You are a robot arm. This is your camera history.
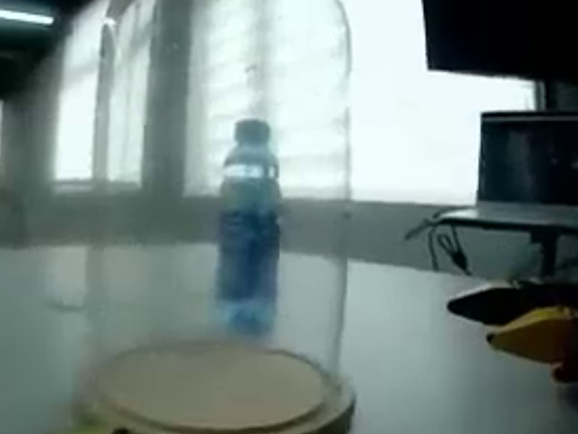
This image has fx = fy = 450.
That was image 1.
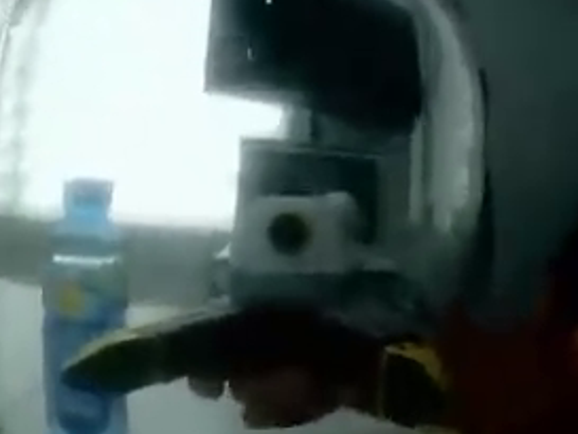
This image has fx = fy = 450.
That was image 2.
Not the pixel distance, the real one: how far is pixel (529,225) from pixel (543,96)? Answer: 16 inches.
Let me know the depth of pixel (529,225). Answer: 47 inches.
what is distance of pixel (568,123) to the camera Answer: 47 inches.
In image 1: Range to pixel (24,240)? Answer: 39 inches.
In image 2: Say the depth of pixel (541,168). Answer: 47 inches.
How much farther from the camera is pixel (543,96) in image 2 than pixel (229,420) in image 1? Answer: 40 inches.
